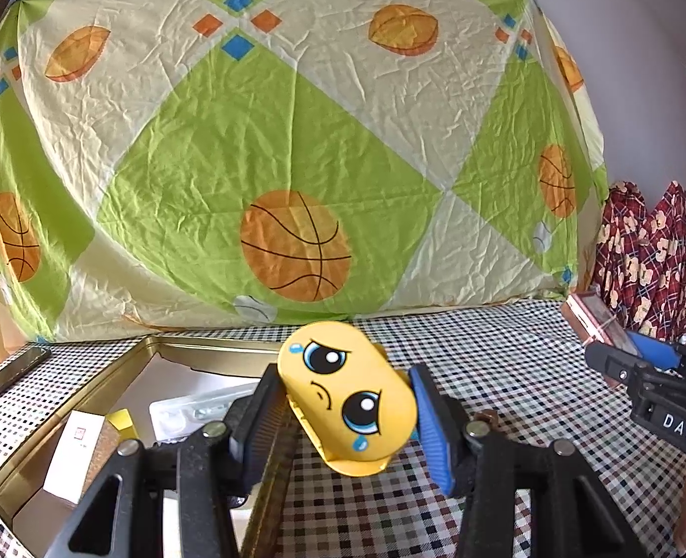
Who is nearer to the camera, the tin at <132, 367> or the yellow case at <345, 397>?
the yellow case
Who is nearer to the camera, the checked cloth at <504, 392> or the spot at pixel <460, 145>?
the checked cloth at <504, 392>
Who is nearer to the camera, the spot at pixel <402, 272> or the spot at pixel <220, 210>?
the spot at pixel <220, 210>
